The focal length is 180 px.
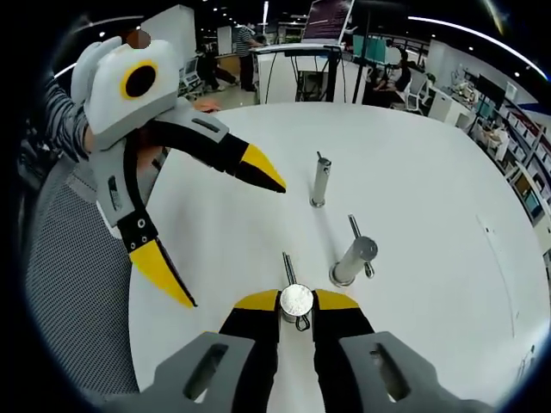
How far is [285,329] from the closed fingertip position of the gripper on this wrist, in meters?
0.044

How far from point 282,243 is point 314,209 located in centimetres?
5.9

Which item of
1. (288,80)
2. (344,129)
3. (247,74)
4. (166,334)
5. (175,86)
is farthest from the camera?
(247,74)

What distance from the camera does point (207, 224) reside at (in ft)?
0.659

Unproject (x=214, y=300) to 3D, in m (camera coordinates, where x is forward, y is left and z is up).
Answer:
(0.149, 0.069, -0.086)

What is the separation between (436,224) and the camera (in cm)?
20.1

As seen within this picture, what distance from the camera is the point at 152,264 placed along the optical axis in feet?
0.264

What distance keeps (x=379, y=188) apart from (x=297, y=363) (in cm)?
24.0

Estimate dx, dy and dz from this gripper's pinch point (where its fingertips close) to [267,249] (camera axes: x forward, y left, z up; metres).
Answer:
(0.059, 0.024, 0.022)

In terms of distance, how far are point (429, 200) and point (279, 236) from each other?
0.243m

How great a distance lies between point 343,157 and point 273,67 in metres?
1.776

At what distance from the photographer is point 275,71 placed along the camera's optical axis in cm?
144.9

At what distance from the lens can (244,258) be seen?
0.177 m

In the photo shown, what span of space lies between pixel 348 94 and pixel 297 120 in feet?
5.705

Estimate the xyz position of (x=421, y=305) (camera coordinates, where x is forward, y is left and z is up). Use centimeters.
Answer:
(13.8, -14.6, -10.3)

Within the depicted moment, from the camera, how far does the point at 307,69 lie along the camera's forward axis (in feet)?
4.742

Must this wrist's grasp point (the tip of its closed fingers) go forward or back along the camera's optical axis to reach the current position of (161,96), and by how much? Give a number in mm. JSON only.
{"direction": "back", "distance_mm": 38}

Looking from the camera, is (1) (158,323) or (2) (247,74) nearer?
(1) (158,323)

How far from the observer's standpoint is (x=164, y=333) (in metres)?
0.119

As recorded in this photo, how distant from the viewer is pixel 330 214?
8.34 inches

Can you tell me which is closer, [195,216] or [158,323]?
[158,323]

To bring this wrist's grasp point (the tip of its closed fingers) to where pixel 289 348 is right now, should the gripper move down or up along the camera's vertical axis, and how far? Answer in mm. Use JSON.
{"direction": "down", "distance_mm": 58}

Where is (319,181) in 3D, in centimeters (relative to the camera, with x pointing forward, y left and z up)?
(18.7, -3.4, 3.0)

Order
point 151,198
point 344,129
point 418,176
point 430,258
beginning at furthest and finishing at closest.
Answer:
point 344,129
point 418,176
point 151,198
point 430,258

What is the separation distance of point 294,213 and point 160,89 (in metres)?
0.186

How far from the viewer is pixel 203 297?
150 mm

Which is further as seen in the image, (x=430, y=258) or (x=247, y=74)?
(x=247, y=74)
